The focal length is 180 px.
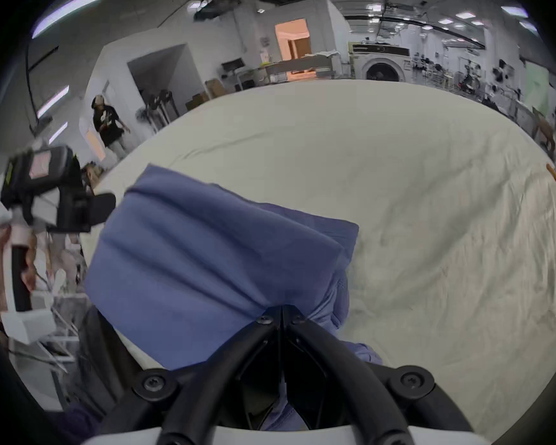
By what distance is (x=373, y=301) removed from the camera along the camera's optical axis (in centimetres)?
10.2

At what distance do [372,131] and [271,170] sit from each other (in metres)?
0.17

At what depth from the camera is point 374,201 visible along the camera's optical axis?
14.8 centimetres

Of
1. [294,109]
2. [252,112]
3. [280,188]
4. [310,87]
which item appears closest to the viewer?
[280,188]

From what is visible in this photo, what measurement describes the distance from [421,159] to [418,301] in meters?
0.17

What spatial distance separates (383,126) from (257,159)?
208 mm

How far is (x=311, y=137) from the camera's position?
0.25m

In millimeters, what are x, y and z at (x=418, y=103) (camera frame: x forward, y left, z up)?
(306, -356, 313)

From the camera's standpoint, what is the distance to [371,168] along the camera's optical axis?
0.18 metres

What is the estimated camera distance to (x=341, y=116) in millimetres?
289

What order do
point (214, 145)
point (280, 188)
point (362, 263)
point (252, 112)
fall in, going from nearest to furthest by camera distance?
point (362, 263)
point (280, 188)
point (214, 145)
point (252, 112)

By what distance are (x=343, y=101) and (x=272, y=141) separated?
0.807 feet

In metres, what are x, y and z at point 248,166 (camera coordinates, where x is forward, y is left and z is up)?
(0.238, 0.041, 0.076)

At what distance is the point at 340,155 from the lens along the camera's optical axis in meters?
0.20

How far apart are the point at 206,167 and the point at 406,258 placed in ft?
0.96

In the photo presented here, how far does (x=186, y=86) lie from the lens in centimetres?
418.5

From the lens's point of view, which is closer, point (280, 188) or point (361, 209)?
point (361, 209)

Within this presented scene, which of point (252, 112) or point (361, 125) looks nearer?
point (361, 125)

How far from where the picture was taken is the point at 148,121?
3.05m

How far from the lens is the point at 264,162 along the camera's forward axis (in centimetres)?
23.3

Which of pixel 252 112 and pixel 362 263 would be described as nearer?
pixel 362 263

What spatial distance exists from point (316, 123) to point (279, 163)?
5.40 inches

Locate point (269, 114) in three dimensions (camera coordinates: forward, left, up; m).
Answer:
(0.389, 0.023, 0.260)
